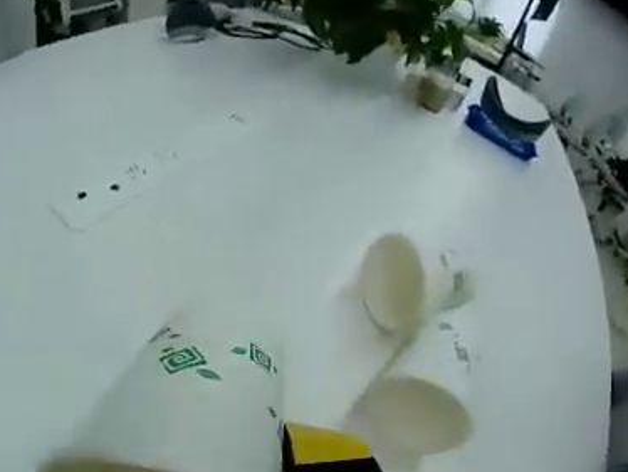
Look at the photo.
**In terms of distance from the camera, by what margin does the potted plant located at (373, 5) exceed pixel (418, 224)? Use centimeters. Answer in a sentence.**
Relative to pixel (418, 224), the potted plant located at (373, 5) is further back by 11.3 centimeters.

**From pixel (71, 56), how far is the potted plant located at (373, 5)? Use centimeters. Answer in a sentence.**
The 3D distance between pixel (71, 56) and the potted plant located at (373, 5) comes to 58.5 centimeters.

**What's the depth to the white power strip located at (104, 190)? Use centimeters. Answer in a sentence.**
The white power strip located at (104, 190) sits 30.2 centimeters from the camera.

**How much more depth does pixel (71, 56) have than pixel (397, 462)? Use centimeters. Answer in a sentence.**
Pixel (71, 56) is more remote from the camera than pixel (397, 462) by 32.4 centimeters.

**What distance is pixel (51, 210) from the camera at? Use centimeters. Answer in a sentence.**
Pixel (51, 210) is at a depth of 26.7 centimeters.

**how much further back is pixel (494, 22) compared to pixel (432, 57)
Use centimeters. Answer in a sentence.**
The depth of pixel (494, 22) exceeds that of pixel (432, 57) by 267.9 centimeters.

